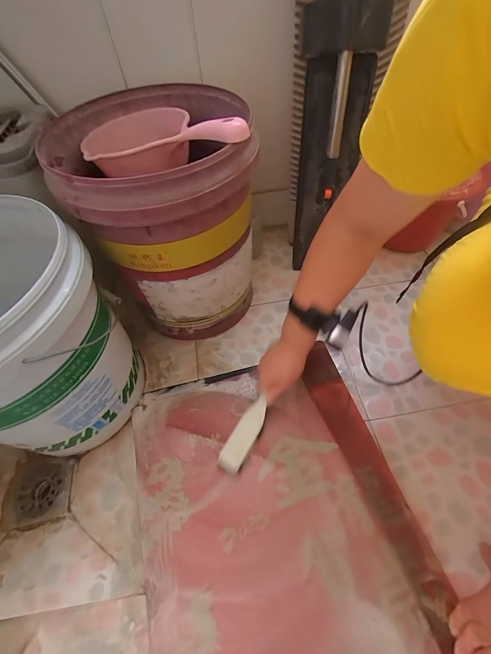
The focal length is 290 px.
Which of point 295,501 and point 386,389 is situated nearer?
point 295,501

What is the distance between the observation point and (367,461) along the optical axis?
46.4 cm

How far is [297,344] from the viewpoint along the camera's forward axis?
45.8 cm

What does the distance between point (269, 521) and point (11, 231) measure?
1.908 ft

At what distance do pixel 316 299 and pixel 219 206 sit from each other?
0.18 meters

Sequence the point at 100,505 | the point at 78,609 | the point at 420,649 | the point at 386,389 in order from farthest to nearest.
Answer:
the point at 386,389 → the point at 100,505 → the point at 78,609 → the point at 420,649

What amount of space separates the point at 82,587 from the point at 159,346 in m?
0.40

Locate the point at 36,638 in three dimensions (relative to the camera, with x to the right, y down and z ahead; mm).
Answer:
(-281, 421, 394)

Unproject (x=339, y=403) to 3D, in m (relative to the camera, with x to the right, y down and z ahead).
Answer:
(0.163, 0.134, 0.510)

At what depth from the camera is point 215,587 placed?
1.328 ft

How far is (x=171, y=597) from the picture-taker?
0.40m

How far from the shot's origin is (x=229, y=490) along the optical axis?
0.47m

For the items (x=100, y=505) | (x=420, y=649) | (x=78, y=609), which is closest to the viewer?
(x=420, y=649)

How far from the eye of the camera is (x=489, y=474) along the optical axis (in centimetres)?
46.2

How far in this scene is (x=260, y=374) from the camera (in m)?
0.51

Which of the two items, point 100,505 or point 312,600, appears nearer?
point 312,600

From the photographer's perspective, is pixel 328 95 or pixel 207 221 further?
pixel 328 95

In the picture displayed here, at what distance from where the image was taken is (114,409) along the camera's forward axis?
1.653ft

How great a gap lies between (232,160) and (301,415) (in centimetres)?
41.6

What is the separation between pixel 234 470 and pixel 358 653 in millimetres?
258

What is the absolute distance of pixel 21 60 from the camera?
26.58 inches

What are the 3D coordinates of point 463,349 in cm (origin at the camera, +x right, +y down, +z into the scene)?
(22.4, 2.3, 30.0)

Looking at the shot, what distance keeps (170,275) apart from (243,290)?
18.0 centimetres
